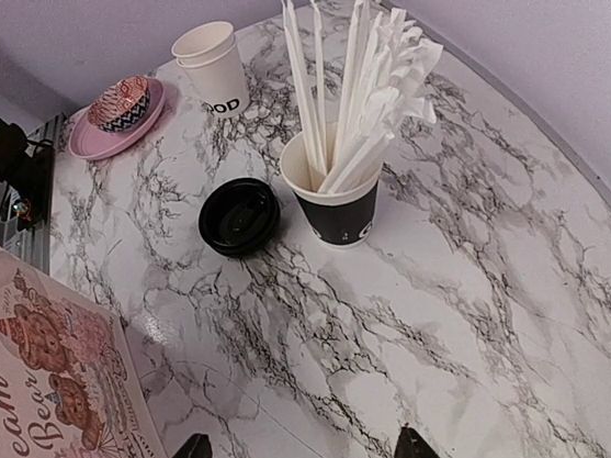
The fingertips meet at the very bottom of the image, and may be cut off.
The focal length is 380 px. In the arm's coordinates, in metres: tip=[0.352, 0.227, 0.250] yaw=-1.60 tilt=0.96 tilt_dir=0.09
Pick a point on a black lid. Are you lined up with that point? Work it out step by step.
Black lid: pixel (238, 219)
Where the gripper would land if lowered vertically: (349, 449)
Error right in the picture ≈ -0.107 m
Error up in the picture ≈ 0.242 m
Picture right, in the arm's axes = (cos(yaw), sin(yaw)) = (cos(-1.60), sin(-1.60)) = (-0.029, -1.000)
Picture up, in the arm's axes = (-sin(yaw), cos(yaw)) = (1.000, -0.029)
Move = error right × picture right + error up × picture up = -0.107 × (-0.029, -1.000) + 0.242 × (1.000, -0.029) = (0.245, 0.100) m
New position = tip + move = (0.352, 0.227) + (0.245, 0.100) = (0.597, 0.327) m
Distance to move = √(0.245² + 0.100²) = 0.265 m
Lined up (within 0.02 m)? 0.265 ≥ 0.02, so no
